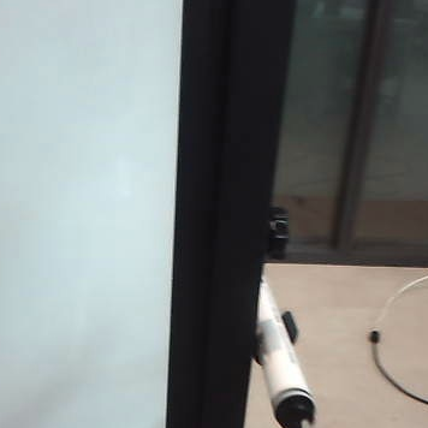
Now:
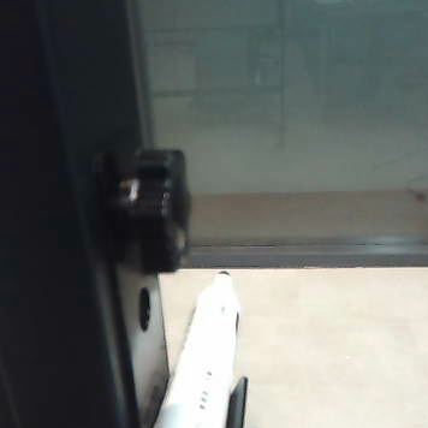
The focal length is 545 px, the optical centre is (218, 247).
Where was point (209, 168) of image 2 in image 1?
hidden
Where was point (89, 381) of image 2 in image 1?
[244, 304]
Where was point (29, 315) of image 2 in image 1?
[225, 274]
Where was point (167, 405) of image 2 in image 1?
[257, 322]
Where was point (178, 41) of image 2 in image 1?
hidden
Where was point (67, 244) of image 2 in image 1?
[253, 244]
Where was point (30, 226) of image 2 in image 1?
[239, 236]
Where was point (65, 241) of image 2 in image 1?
[252, 243]
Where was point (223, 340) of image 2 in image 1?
[267, 295]
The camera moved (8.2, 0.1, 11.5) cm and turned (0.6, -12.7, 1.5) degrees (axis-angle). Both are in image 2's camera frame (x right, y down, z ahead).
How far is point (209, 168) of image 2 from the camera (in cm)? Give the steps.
Match in image 1: hidden, so can't triangulate
Estimated depth ≈ 173.6 cm
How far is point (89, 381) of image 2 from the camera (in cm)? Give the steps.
Match in image 1: (244, 304)
Lens distortion: small
Corrected for the turn = (244, 304) rotated by (-0.6, 12.7, -1.5) degrees = (370, 310)
Parallax in x = 370 - 89 = 281 px
Pixels from centre = 370 - 218 = 152 px
Depth = (focal length × move right - pixels from centre × move ahead) / parallax = (545 × 8.2 - 152 × 11.5) / 281 = (4469 - 1748) / 281 = 2721 / 281 = 9.7 cm
